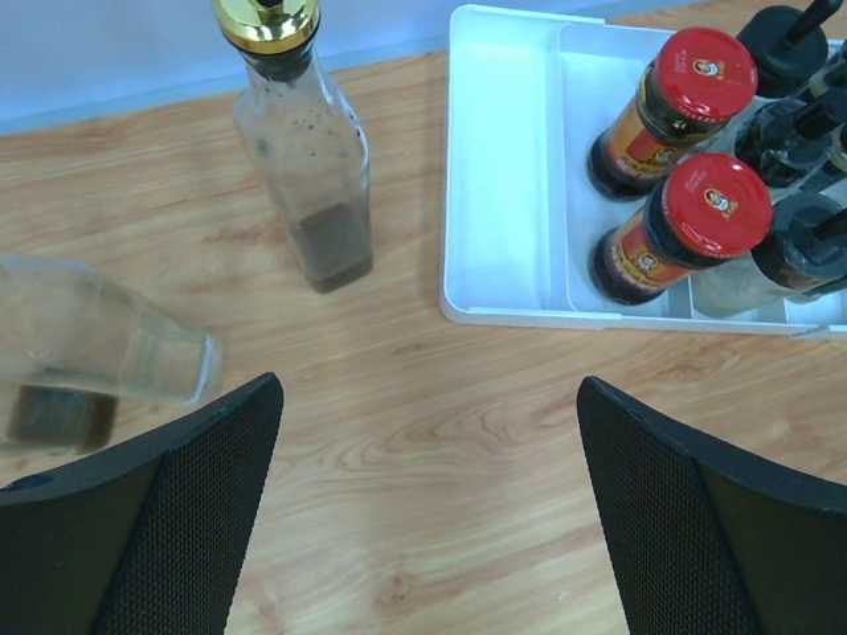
Distance, the dark jar located at (707,214) to the white tray located at (539,80) (cm)?

24.1

Could you estimate how far the white tray is from the camera (cm)?

47.3

Please work out how wide the dark jar located at (707,214) is. In cm, please.

5.8

Okay, and how long is the dark jar located at (707,214) (cm)?

13.8

Okay, the dark jar located at (707,214) versus the gold-collared pourer bottle: which one's closer to the camera?

gold-collared pourer bottle

